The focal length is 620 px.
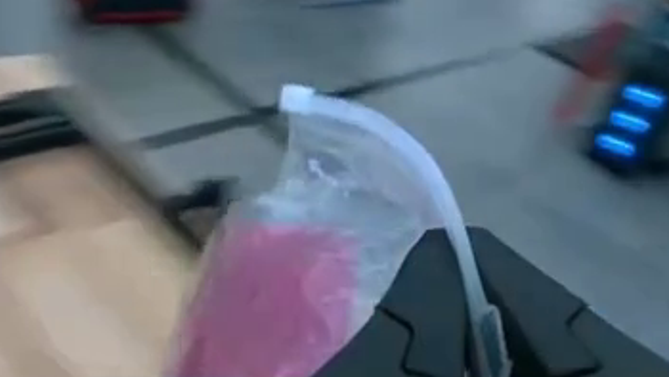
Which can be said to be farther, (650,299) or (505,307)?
(650,299)

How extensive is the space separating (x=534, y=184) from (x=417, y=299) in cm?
233.9

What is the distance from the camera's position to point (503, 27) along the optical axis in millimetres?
3686

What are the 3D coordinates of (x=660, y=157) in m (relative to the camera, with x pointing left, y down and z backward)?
(-1.395, -0.129, -2.526)

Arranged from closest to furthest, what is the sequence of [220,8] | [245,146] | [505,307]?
1. [505,307]
2. [245,146]
3. [220,8]

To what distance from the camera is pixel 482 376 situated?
8.3 centimetres

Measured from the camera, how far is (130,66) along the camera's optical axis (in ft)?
7.776

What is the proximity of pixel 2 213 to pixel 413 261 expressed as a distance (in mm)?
562

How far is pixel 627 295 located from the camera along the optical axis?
1893 mm

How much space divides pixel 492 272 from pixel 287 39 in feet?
9.523

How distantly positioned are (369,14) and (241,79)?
1.156m

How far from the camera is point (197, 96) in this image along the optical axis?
2.327m

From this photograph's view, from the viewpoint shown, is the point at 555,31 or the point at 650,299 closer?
the point at 650,299

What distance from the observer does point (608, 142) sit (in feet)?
8.130

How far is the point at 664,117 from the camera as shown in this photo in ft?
7.712

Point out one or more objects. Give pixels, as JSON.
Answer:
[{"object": "clear plastic wrapper", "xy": [360, 171]}, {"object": "bandage", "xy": [272, 297]}]

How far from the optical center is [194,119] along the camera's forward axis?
2211 millimetres

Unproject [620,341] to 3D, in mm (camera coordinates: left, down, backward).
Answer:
(-31, 17, -65)
